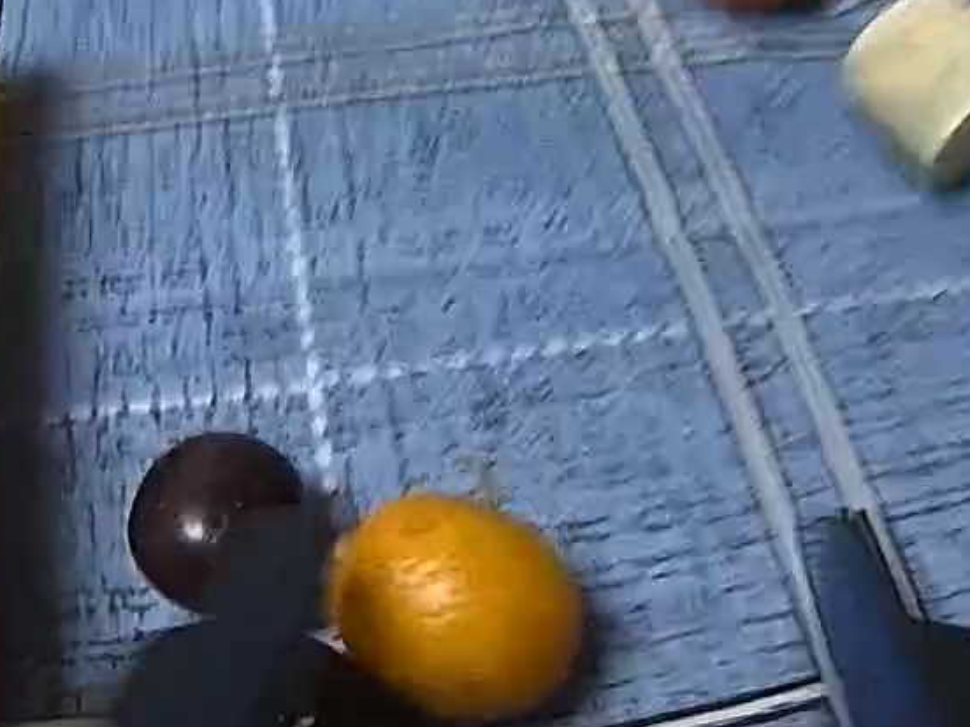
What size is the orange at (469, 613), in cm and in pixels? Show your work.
True size: about 3.4 cm
Endpoints: (355, 528), (563, 684)
Size in pixels = sqrt((563 - 355)^2 + (684 - 528)^2) = 260 px
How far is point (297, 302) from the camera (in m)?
0.189
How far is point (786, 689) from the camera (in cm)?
15.3
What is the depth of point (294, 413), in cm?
17.6
